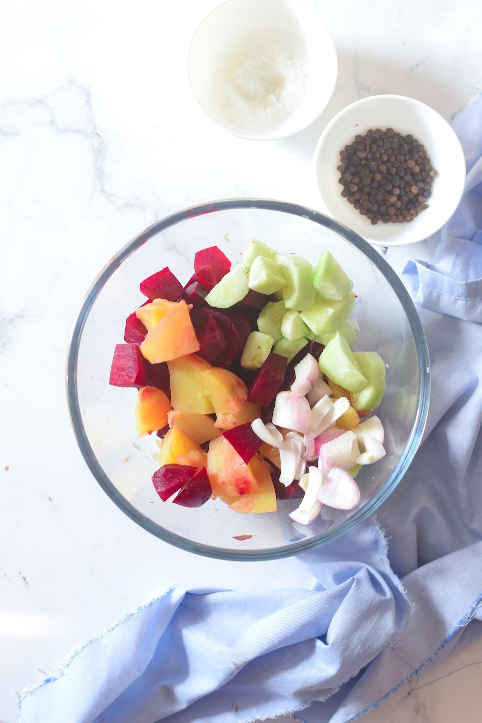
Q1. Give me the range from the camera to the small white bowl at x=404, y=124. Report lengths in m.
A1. Approx. 0.59m.

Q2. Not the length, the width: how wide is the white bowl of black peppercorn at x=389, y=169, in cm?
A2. Approx. 9cm.

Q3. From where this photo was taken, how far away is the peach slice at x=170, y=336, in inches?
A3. Approx. 20in.

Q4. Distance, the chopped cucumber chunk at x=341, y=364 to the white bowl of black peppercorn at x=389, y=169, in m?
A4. Approx. 0.15m.

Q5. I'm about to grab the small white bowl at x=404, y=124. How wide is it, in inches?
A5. Approx. 4in.

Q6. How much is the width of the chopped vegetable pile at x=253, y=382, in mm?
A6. Approx. 163mm.

